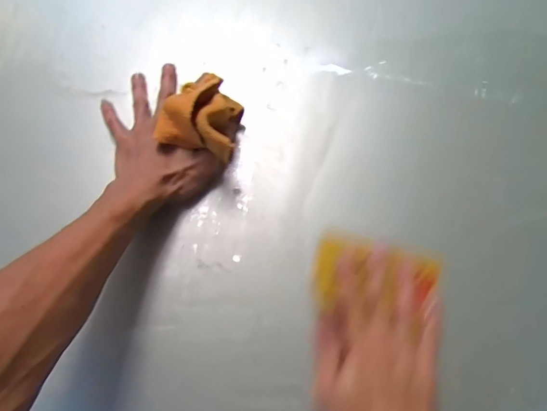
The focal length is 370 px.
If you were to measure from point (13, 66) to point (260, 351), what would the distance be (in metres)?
0.470

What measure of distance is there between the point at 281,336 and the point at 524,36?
19.66 inches

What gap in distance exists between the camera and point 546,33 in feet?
1.643

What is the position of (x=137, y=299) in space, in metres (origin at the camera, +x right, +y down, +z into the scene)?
(-0.127, 0.088, 0.344)

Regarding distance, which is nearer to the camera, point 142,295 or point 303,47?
point 142,295

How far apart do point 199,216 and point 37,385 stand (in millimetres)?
187

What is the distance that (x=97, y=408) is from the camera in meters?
0.325

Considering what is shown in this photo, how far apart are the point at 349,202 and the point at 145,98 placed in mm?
252

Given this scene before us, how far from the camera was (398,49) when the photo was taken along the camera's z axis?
0.483 m

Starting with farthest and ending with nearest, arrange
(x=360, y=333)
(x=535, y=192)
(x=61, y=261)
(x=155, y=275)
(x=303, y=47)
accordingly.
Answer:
(x=303, y=47), (x=535, y=192), (x=155, y=275), (x=360, y=333), (x=61, y=261)

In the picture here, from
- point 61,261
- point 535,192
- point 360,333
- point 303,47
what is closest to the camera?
point 61,261

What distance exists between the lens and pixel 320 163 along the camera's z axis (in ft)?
1.304

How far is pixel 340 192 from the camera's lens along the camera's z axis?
39.2cm

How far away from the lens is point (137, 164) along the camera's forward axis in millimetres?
350

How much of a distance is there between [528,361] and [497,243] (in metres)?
0.108

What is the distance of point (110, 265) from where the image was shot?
0.292 meters

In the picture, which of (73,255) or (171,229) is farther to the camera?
(171,229)

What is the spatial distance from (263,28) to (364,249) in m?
0.297

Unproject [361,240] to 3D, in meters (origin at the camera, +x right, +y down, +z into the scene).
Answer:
(0.085, 0.034, 0.359)

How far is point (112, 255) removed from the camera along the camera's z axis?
0.956 feet

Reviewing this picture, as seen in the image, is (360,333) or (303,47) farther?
(303,47)

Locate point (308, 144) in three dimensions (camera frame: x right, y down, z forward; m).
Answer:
(0.038, -0.066, 0.403)

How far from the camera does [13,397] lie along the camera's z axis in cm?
20.4
